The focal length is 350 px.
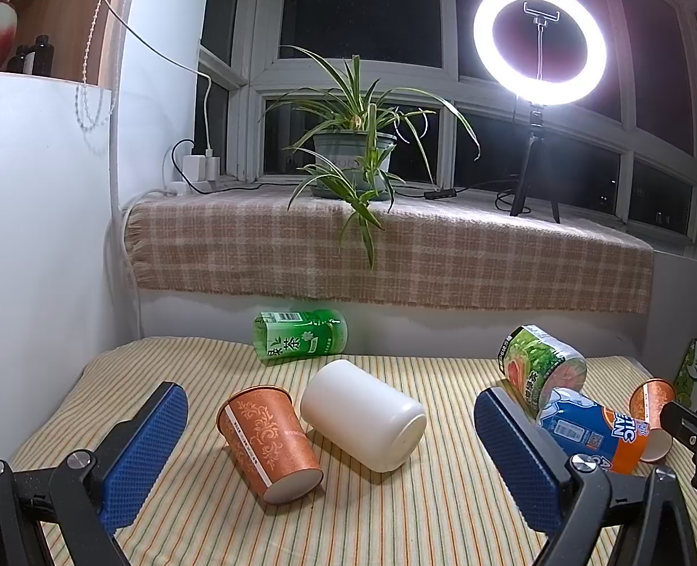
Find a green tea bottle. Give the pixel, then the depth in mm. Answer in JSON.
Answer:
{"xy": [301, 335], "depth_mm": 434}

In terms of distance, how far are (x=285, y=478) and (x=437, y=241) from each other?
1.168 ft

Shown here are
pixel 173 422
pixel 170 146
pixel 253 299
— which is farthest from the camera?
pixel 170 146

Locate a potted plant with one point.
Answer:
[354,158]

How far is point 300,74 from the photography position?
1031mm

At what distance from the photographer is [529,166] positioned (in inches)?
20.71

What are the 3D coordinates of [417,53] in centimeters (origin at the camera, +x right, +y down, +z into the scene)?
(25.8, -81.6, 102.3)

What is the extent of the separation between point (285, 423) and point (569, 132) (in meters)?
1.454

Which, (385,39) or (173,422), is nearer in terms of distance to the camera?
(173,422)

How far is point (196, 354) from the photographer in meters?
0.431

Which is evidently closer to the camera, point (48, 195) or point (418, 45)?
point (48, 195)

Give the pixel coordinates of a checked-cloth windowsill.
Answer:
(382,248)

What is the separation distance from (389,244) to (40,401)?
51.1 centimetres

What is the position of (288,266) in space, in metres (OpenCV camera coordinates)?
(-0.083, -0.023, 0.478)

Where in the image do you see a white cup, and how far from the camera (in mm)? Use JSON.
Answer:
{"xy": [363, 420], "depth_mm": 261}

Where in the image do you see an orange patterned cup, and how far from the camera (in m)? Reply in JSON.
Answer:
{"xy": [269, 451], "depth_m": 0.227}

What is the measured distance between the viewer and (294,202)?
18.72 inches

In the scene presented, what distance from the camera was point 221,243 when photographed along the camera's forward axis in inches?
18.32

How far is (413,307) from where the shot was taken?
0.500 meters

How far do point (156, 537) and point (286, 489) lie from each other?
112 mm

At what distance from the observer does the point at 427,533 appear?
21.0cm

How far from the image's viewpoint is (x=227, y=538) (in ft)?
0.627

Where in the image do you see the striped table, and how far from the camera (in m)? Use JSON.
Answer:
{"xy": [354, 552], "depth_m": 0.193}
